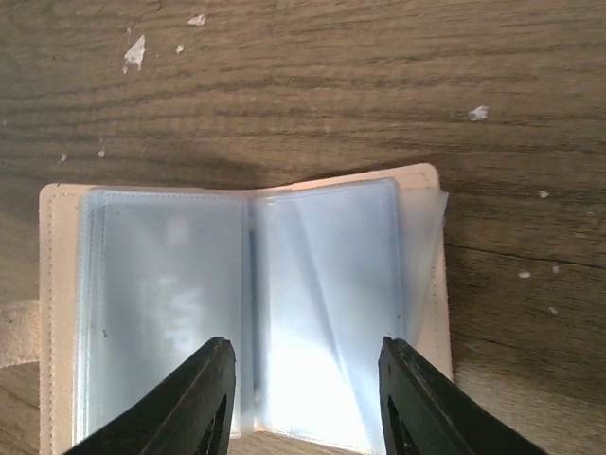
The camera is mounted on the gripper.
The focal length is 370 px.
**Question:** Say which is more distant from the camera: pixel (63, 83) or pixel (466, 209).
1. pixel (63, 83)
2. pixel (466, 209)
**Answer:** 1

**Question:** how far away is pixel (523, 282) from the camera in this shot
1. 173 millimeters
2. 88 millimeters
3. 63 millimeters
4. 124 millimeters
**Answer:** 4

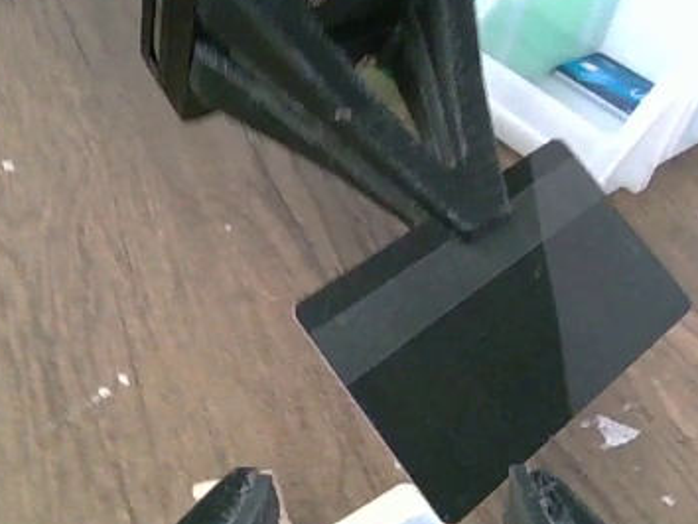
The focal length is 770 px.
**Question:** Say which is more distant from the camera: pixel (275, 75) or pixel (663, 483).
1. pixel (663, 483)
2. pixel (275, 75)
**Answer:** 1

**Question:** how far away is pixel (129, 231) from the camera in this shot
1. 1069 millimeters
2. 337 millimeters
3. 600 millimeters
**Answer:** 2

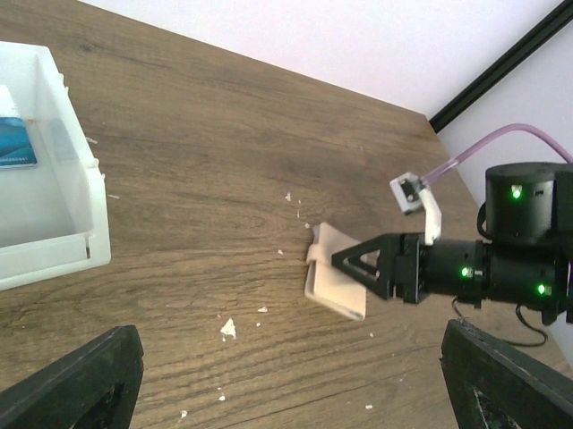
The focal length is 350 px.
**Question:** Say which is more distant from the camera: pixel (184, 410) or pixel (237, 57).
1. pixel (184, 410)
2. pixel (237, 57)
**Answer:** 2

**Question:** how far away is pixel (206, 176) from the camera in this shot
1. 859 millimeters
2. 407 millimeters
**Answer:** 2

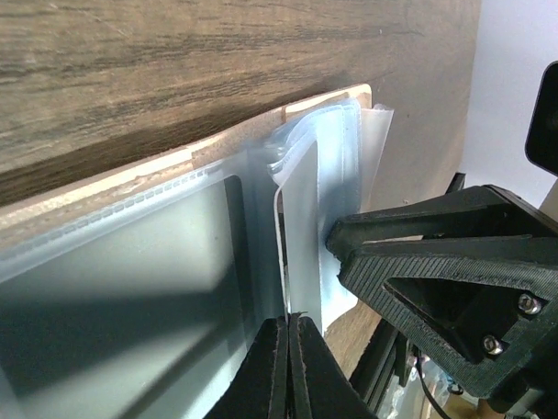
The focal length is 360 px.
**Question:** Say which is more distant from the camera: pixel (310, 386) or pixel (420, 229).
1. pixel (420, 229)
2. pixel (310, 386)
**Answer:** 1

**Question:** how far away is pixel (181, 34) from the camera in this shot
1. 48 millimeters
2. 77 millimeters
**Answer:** 2

